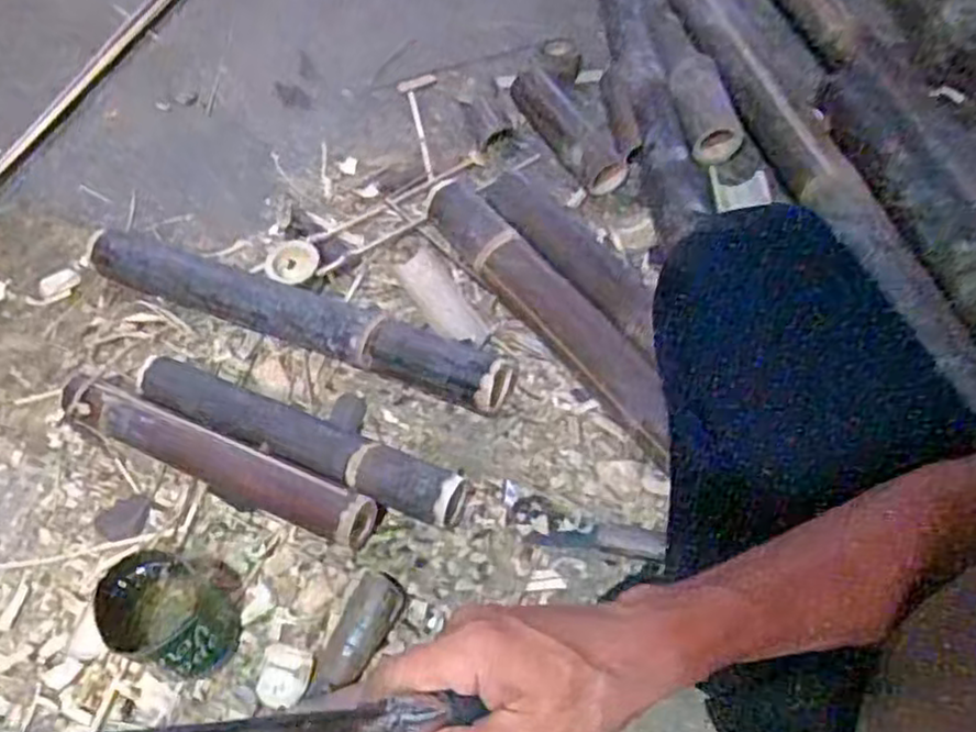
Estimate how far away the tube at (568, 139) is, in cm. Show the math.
Edge pixels: (517, 74), (620, 186)
Actual span ≈ 21.8 cm
Span in pixels = √((620 − 517)² + (186 − 74)²) = 152 px
Focal length ≈ 790 px
Depth = focal length × actual span / span in pixels = 790 × 21.8 / 152 = 113.3 cm
